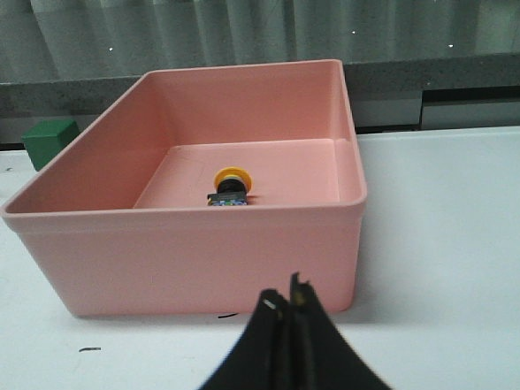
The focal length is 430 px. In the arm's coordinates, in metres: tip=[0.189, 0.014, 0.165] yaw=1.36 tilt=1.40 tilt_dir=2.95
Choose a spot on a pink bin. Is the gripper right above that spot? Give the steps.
Pink bin: pixel (195, 257)
Where the gripper would land: below the picture
Error right in the picture: about -0.071 m
Error up in the picture: about 0.149 m
Picture right, in the arm's axes = (cos(yaw), sin(yaw)) = (cos(1.36), sin(1.36)) = (0.209, 0.978)
Picture up, in the arm's axes = (-sin(yaw), cos(yaw)) = (-0.978, 0.209)
Move = error right * picture right + error up * picture up = -0.071 * (0.209, 0.978) + 0.149 * (-0.978, 0.209) = (-0.161, -0.038) m
Target = tip + move = (0.189, 0.014) + (-0.161, -0.038) = (0.028, -0.024) m
Length of the move = sqrt((-0.161)^2 + (-0.038)^2) = 0.165 m
Lined up (within 0.02 m)? 0.165 >= 0.02, so no
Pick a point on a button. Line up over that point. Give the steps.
Button: pixel (233, 184)
Where the gripper would land: below the picture
Error right in the picture: about -0.063 m
Error up in the picture: about 0.290 m
Picture right, in the arm's axes = (cos(yaw), sin(yaw)) = (cos(1.36), sin(1.36)) = (0.209, 0.978)
Picture up, in the arm's axes = (-sin(yaw), cos(yaw)) = (-0.978, 0.209)
Move = error right * picture right + error up * picture up = -0.063 * (0.209, 0.978) + 0.290 * (-0.978, 0.209) = (-0.297, -0.001) m
Target = tip + move = (0.189, 0.014) + (-0.297, -0.001) = (-0.108, 0.013) m
Length of the move = sqrt((-0.297)^2 + (-0.001)^2) = 0.297 m
Lined up to begin with (within 0.02 m)? 0.297 >= 0.02, so no
